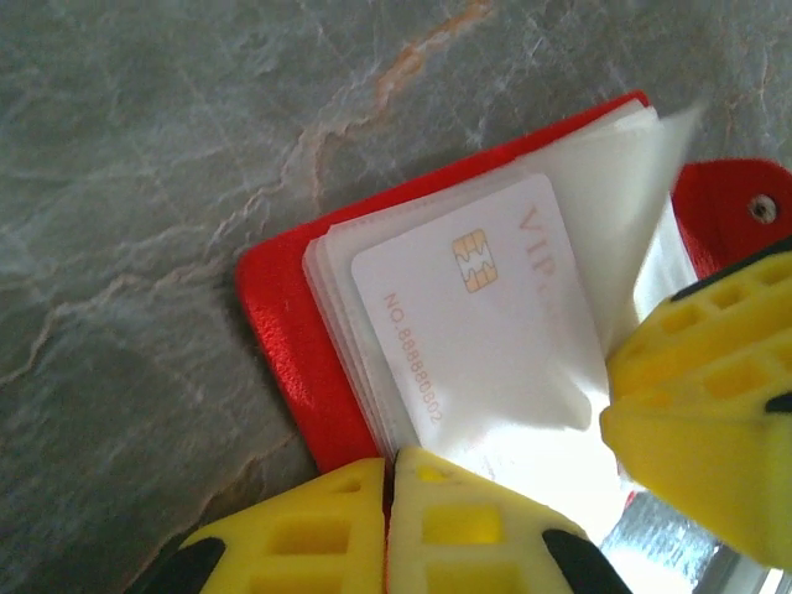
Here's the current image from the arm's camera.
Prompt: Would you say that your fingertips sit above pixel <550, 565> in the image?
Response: yes

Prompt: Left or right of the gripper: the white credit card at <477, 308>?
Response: right

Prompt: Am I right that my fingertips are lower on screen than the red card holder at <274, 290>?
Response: yes

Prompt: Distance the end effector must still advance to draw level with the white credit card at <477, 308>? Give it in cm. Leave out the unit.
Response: 2.5

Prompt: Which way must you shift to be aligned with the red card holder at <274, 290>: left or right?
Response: left

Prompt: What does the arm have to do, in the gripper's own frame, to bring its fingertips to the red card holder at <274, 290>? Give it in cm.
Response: 2.2 left / 3.6 up / 0.8 forward

